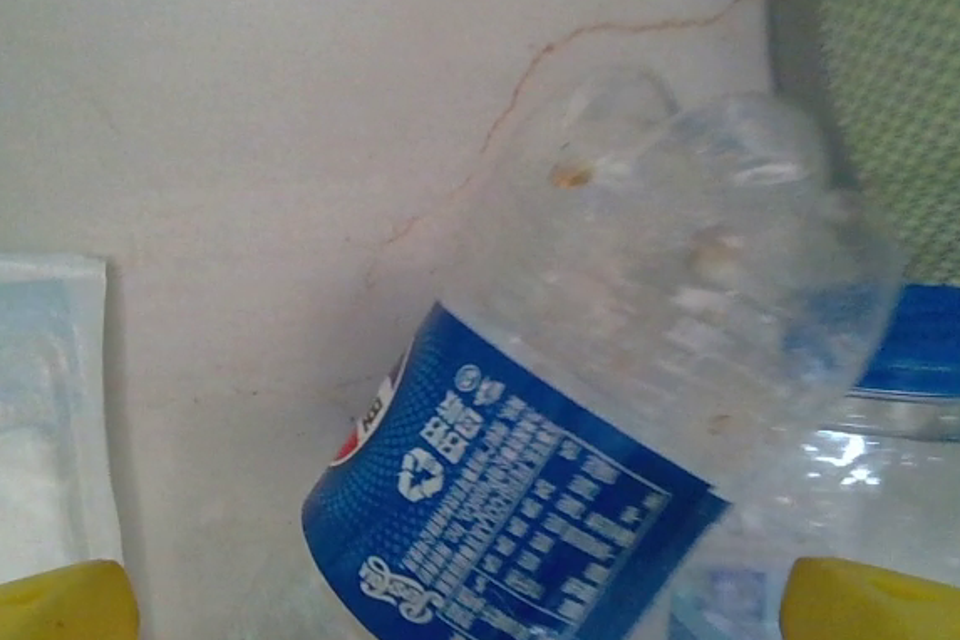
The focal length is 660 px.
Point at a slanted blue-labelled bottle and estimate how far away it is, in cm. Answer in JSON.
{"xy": [580, 501], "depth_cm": 8.3}
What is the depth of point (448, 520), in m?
0.086
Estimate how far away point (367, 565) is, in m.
0.089
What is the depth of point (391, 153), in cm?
13.7
